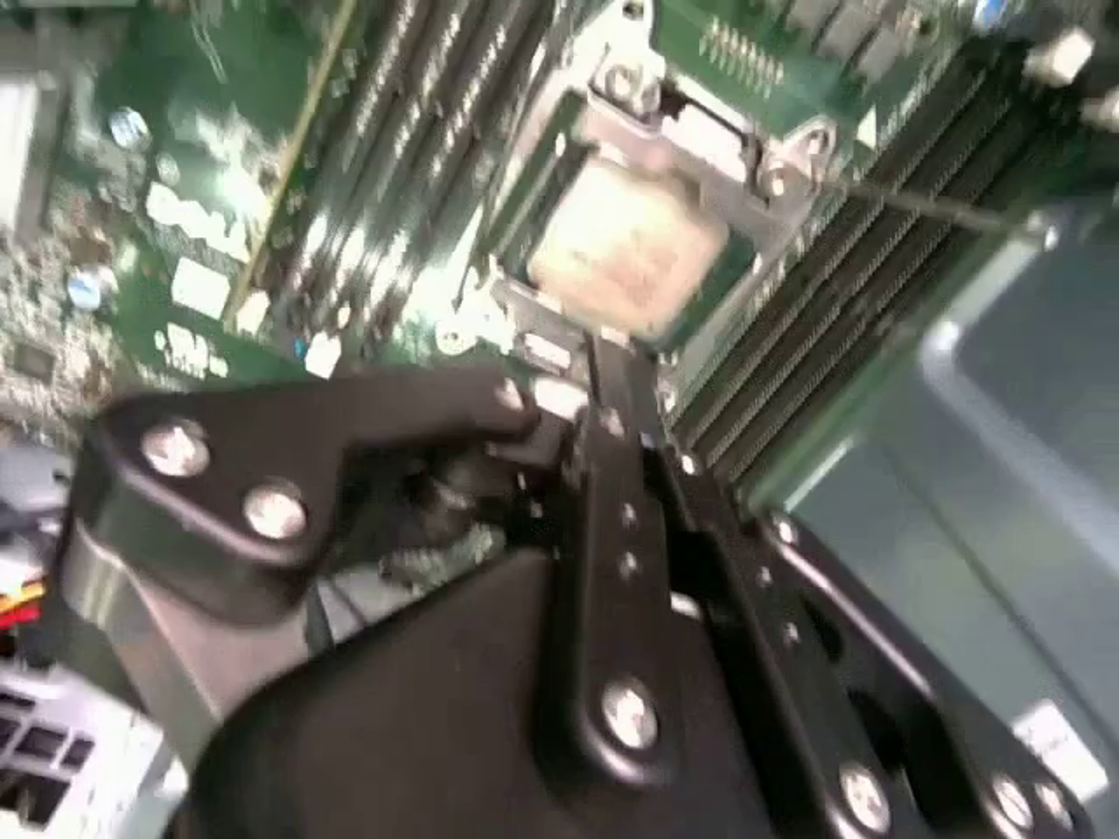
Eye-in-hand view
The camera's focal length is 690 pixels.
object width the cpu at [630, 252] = 4.3 centimeters
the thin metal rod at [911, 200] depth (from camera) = 18.0 centimeters
